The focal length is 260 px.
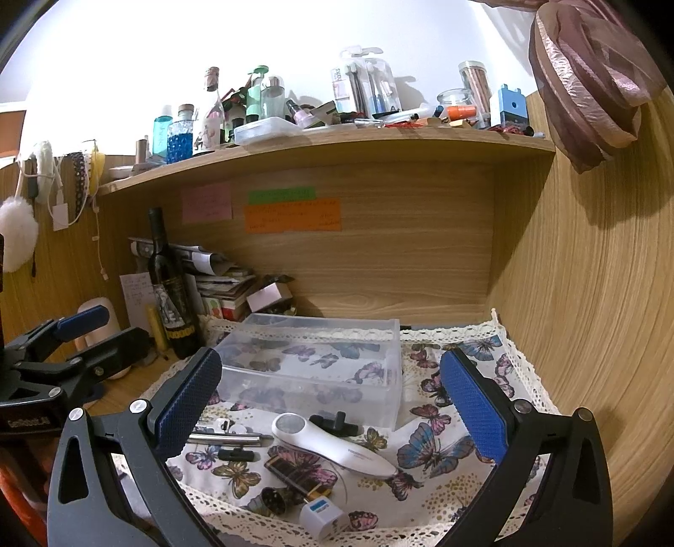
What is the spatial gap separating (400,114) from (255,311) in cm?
43.0

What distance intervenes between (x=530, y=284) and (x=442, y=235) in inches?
8.13

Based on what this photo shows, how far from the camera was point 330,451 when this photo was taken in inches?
8.97

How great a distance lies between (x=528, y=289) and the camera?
31.4 centimetres

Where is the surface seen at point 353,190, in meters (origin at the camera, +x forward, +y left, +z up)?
(0.478, -0.044, 0.169)

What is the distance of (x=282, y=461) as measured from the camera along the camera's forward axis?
22.7cm

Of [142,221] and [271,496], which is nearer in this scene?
[271,496]

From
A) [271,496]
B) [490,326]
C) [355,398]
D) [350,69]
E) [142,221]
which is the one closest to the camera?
[271,496]

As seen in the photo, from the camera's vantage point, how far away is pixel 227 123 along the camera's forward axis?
1.112 feet

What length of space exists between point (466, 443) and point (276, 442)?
0.23 metres

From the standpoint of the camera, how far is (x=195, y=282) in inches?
18.16

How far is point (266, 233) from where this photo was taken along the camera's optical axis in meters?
0.53

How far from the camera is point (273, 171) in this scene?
47.8 cm

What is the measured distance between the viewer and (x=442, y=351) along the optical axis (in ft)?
1.37

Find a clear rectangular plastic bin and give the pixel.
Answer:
[311, 361]

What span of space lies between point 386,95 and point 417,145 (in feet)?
0.62

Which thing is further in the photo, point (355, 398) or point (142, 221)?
point (142, 221)

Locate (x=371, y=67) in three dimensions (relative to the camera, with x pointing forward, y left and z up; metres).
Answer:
(0.356, -0.076, 0.387)
